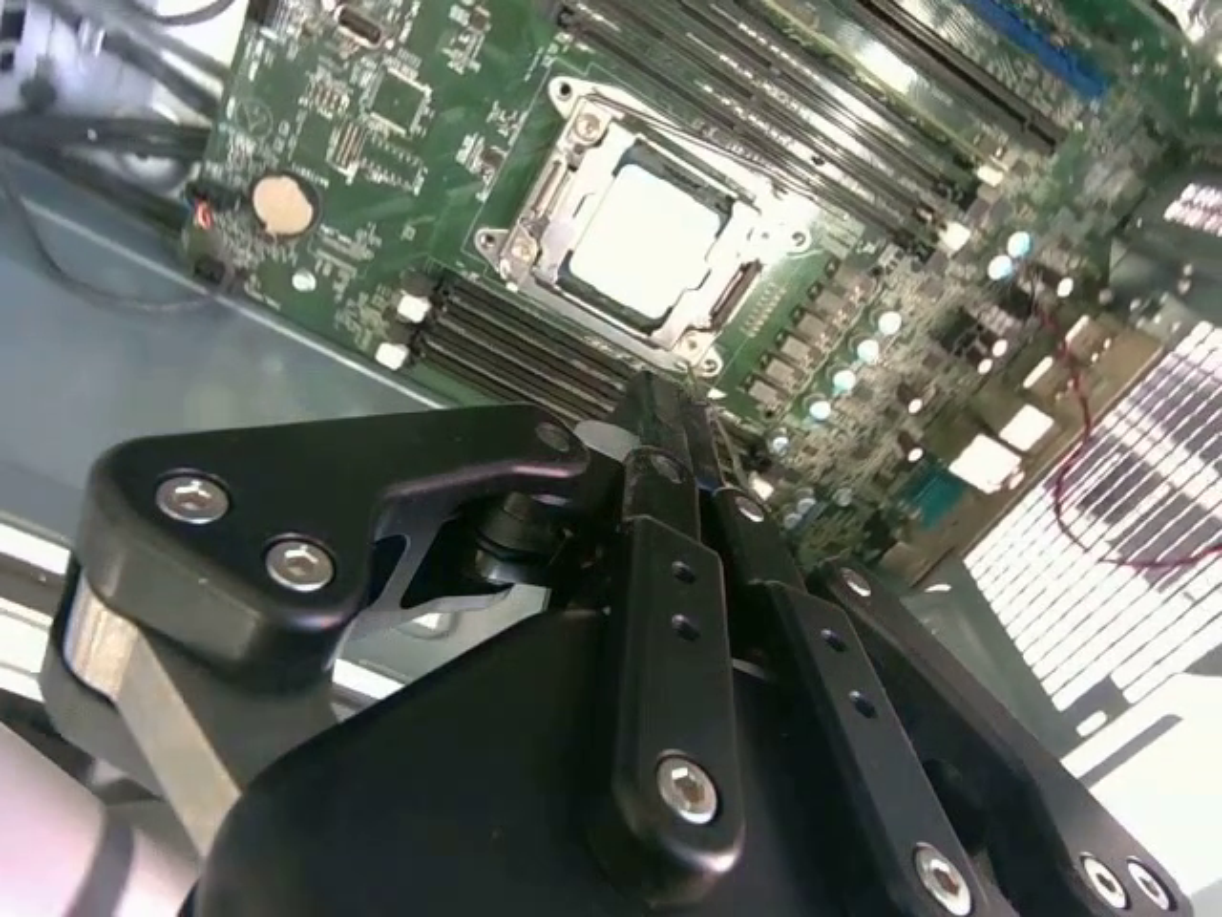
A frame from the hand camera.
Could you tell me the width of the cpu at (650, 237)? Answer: 4.3 centimeters
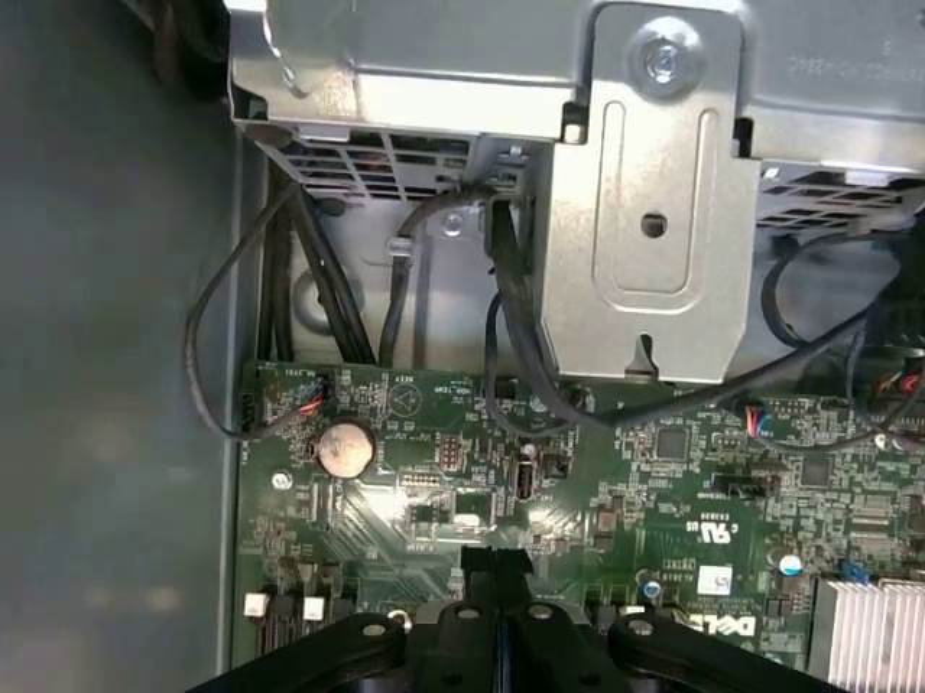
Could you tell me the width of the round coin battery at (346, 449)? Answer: 2.3 centimeters
